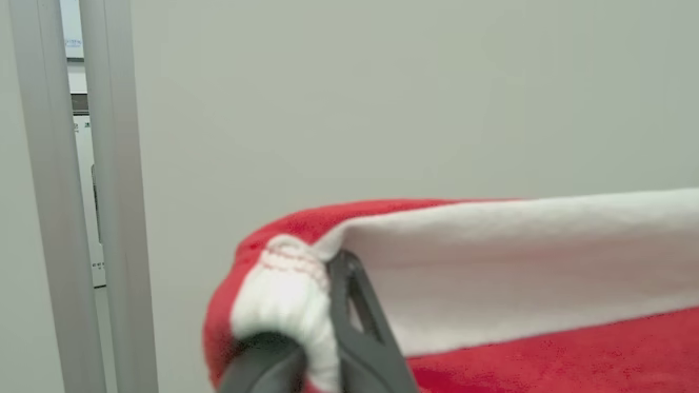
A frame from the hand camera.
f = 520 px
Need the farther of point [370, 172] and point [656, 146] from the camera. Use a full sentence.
Out of point [370, 172] and point [656, 146], the one further from the camera is point [656, 146].
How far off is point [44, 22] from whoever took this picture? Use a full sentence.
The picture puts point [44, 22] at a depth of 37.3 cm.
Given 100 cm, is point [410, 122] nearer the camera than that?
yes
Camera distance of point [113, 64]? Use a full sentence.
The range from the camera to point [113, 64] is 40.7 cm.
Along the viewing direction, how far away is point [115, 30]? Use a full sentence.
Relative to the camera, point [115, 30] sits at a depth of 40.4 cm.
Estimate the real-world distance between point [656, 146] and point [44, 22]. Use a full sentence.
A straight line from point [656, 146] to point [44, 22] would be 68.8 cm long.
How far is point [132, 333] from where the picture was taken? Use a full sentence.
From the viewpoint of this photo, point [132, 333] is 45.2 cm away.
